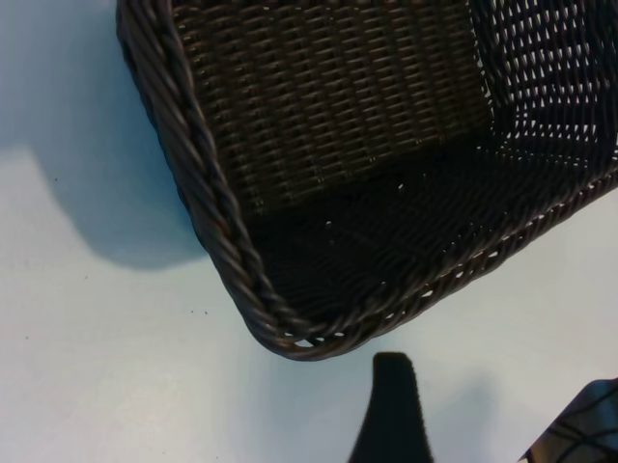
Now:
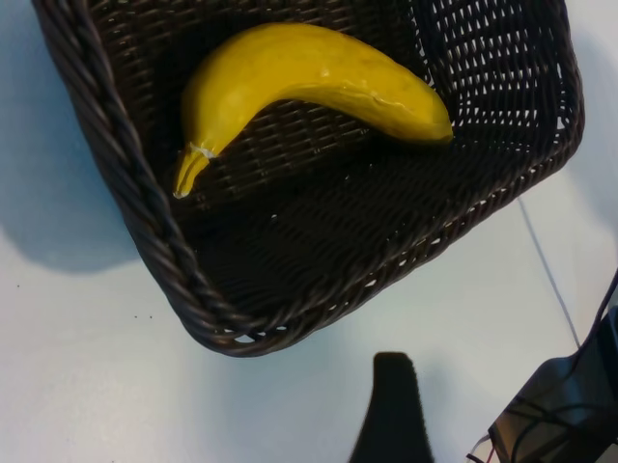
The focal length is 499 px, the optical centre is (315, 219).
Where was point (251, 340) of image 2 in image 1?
[310, 345]
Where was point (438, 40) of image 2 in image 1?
[497, 51]
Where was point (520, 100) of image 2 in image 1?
[580, 115]
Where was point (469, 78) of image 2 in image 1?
[527, 90]
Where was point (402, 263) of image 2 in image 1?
[459, 275]
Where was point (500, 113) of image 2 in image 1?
[558, 127]
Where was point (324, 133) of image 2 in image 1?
[380, 142]
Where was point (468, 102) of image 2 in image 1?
[525, 115]
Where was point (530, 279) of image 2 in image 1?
[577, 296]
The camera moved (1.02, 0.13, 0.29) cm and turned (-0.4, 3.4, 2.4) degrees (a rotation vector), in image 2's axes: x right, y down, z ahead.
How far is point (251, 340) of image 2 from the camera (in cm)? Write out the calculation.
In image 1: (310, 345)
Lens distortion: small
Without the rotation = (310, 345) rotated by (0.4, -3.4, -2.4) degrees = (286, 342)
Parallax in x = 286 − 251 = 35 px
Pixels from centre = 286 − 315 = -29 px
Depth = (focal length × move right − pixels from centre × move ahead) ÷ parallax = (499 × 1.02 − (-29) × 0.29) ÷ 35 = (508.98 − (-8.41)) ÷ 35 = 517.39 ÷ 35 = 14.8 cm
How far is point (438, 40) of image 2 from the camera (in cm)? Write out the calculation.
In image 1: (497, 51)
Lens distortion: small
Without the rotation = (497, 51) rotated by (0.4, -3.4, -2.4) degrees = (457, 44)
Parallax in x = 457 − 438 = 19 px
Pixels from centre = 457 − 315 = 142 px
Depth = (focal length × move right − pixels from centre × move ahead) ÷ parallax = (499 × 1.02 − 142 × 0.29) ÷ 19 = (508.98 − 41.18) ÷ 19 = 467.8 ÷ 19 = 24.6 cm
